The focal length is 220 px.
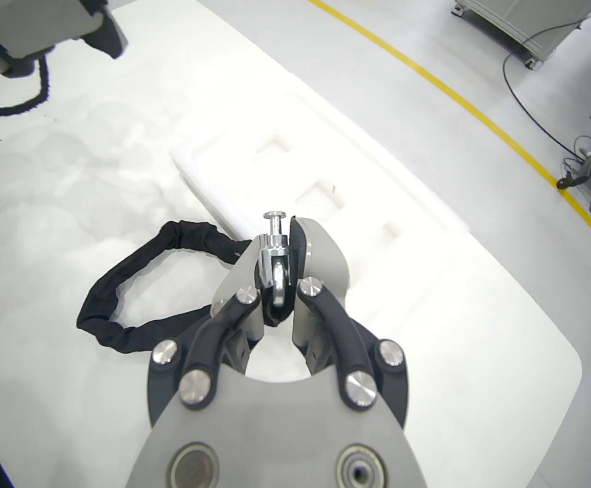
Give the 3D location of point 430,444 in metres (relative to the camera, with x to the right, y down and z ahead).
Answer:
(0.154, 0.222, 0.218)

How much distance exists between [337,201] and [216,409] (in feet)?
0.776

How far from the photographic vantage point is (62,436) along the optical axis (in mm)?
193

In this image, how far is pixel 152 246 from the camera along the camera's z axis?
0.240 meters

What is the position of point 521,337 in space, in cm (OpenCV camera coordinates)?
(30.7, 13.0, 26.1)

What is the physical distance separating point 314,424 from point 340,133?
31.2cm

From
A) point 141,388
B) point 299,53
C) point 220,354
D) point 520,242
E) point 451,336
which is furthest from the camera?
point 299,53

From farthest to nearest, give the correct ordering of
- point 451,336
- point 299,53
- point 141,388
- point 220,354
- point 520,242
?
point 299,53 > point 520,242 > point 451,336 > point 141,388 > point 220,354

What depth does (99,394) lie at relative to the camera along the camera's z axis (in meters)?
0.210

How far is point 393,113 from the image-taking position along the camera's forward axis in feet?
4.104

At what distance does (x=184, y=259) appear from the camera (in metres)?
0.259

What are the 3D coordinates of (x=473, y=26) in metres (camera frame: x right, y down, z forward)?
(1.761, -1.984, 1.805)

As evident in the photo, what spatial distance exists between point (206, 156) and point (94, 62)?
312mm

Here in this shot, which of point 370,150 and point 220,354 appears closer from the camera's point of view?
point 220,354

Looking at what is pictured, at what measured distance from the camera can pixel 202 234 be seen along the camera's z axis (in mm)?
249

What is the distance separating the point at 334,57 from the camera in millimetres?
1364

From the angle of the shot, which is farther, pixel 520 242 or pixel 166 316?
pixel 520 242

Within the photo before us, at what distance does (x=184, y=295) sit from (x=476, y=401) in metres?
0.358

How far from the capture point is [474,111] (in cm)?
135.4

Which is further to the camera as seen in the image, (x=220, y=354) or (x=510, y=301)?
(x=510, y=301)

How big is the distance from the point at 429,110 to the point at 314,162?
1.497 m

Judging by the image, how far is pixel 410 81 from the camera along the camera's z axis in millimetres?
1374

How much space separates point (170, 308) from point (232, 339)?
20.0 centimetres
